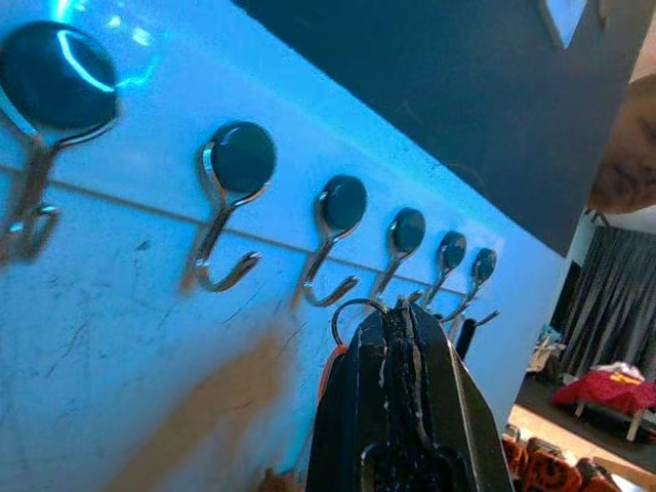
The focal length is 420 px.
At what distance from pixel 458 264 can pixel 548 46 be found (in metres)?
0.148

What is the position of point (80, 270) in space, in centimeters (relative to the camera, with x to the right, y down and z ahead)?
(-5.5, 0.5, 9.1)

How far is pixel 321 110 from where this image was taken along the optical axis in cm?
12.8

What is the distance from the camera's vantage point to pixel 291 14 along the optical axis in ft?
0.373

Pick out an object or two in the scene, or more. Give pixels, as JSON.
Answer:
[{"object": "key ring", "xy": [359, 313]}]

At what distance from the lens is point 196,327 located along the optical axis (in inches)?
4.57

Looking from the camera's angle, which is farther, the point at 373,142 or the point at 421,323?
the point at 373,142

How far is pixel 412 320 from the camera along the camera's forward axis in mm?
97

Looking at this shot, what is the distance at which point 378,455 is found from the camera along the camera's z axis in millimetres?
67

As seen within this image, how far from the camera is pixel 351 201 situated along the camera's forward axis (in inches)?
5.67

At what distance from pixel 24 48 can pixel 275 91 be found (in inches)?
2.27

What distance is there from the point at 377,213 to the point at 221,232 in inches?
2.69

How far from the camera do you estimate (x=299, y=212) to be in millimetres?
131

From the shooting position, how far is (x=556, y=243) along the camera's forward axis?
344mm

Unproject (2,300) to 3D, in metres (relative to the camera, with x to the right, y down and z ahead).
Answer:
(-0.065, 0.010, 0.082)

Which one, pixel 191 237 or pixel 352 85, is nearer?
pixel 191 237

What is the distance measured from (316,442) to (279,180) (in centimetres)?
7.3

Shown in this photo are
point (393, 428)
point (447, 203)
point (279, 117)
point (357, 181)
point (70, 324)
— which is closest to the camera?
point (393, 428)
